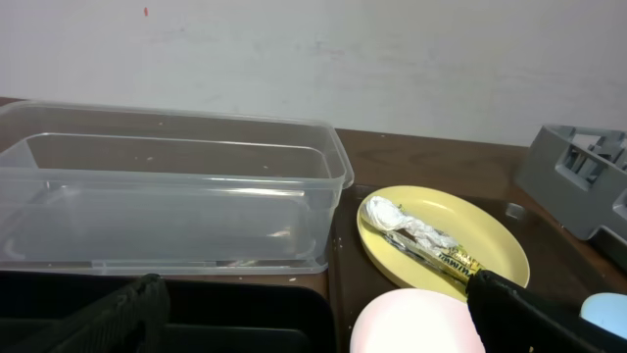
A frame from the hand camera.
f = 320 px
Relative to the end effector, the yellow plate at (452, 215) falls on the right.
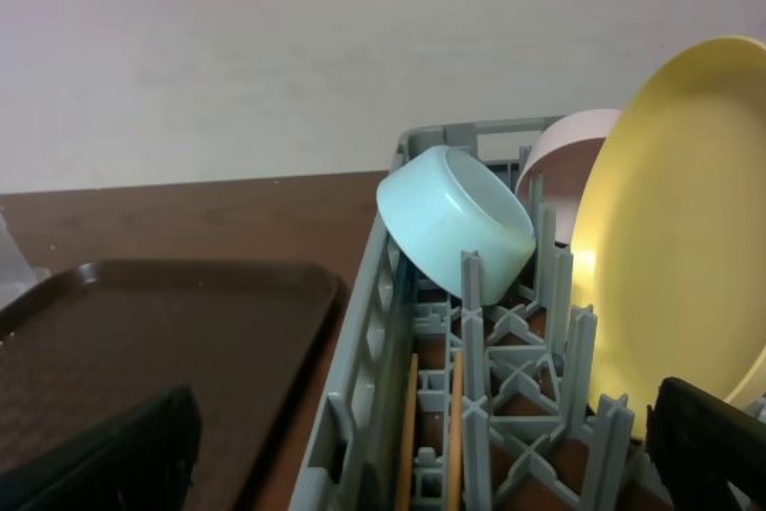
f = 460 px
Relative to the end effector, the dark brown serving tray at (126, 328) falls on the left.
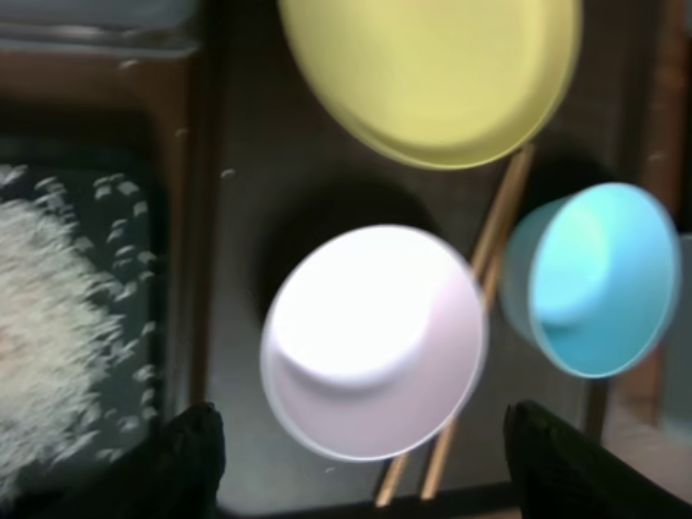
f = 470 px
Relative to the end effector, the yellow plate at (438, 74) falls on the right.
